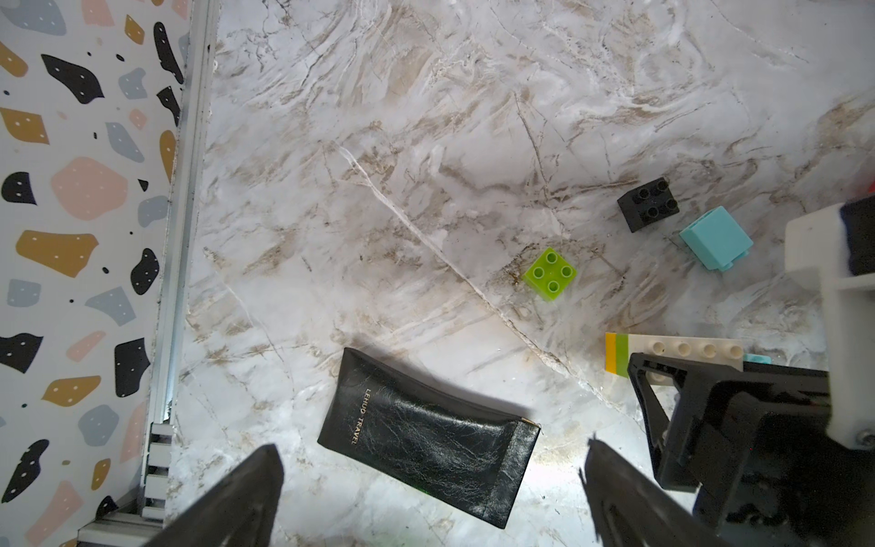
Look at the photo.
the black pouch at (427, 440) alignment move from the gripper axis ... left 0.4cm, then down 13.5cm
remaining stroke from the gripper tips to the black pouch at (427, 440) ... 11.1cm
